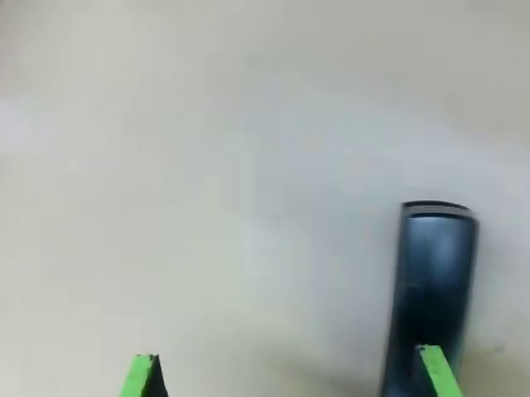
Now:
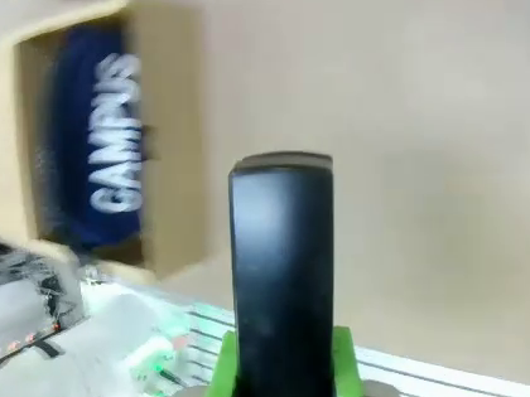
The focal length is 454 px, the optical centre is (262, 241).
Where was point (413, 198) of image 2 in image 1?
out of view
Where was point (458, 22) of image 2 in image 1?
[112, 241]
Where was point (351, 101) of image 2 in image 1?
[7, 291]
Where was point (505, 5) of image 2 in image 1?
[167, 235]
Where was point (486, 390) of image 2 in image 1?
out of view
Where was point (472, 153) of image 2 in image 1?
[97, 393]
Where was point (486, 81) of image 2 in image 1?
[123, 321]
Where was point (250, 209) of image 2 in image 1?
moved
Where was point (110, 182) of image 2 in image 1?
out of view
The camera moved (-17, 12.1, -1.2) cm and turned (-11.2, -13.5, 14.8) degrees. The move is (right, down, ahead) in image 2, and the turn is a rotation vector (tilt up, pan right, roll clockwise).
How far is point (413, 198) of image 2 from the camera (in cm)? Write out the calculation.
Same point in image 1: out of view, so can't triangulate
Estimated depth ≈ 33.4 cm
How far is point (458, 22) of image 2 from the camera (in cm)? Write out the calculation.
Same point in image 1: (112, 241)
Lens distortion: too large to triangulate
Estimated depth ≈ 27.7 cm
